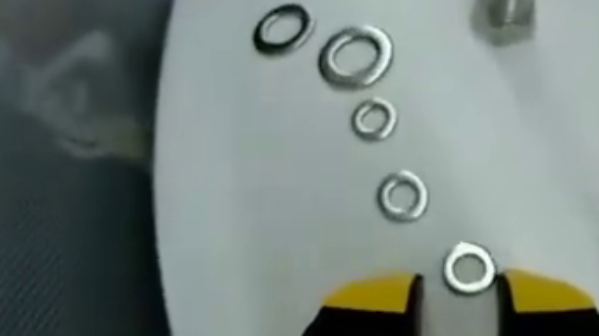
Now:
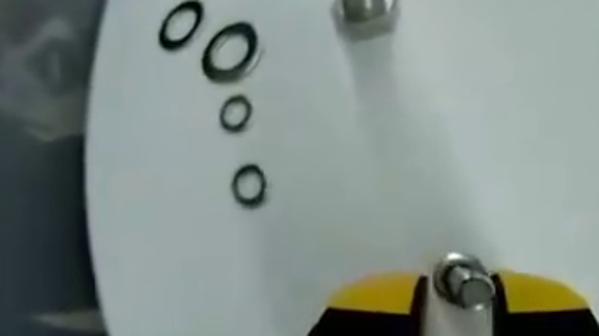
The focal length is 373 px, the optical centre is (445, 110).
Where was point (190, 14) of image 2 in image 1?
[293, 18]
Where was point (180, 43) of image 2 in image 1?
[282, 46]
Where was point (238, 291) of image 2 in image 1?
hidden
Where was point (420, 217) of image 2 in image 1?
[596, 213]
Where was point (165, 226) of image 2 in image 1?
[281, 251]
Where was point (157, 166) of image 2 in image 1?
[264, 181]
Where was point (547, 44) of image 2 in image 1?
out of view
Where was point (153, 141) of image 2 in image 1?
[257, 153]
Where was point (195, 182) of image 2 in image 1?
[324, 197]
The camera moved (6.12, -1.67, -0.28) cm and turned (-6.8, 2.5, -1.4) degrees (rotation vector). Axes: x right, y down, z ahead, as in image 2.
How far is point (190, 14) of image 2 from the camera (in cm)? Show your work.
In image 1: (293, 18)
Lens distortion: too large to triangulate
Depth ≈ 17.8 cm
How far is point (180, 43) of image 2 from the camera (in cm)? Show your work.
In image 1: (282, 46)
Lens distortion: too large to triangulate
Depth ≈ 17.1 cm
